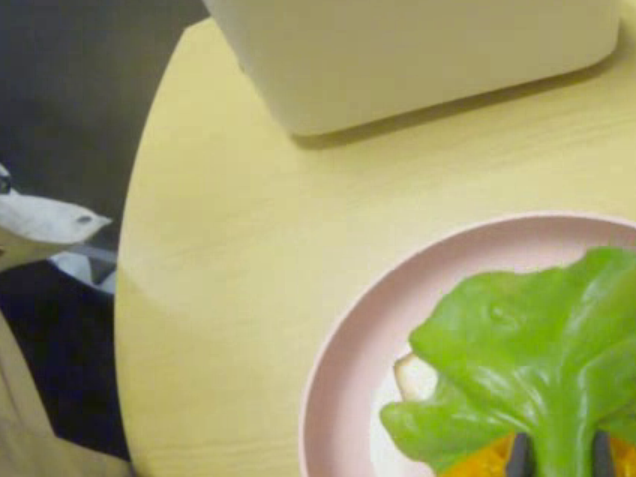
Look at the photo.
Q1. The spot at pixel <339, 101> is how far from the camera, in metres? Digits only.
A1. 0.264

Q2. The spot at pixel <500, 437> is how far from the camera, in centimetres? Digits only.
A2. 12.7

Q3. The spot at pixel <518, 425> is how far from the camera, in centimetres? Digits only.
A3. 12.6

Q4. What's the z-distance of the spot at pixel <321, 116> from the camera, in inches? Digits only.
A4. 10.8

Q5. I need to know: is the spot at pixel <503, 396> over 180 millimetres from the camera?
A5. No.

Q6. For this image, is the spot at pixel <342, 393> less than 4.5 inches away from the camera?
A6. No.

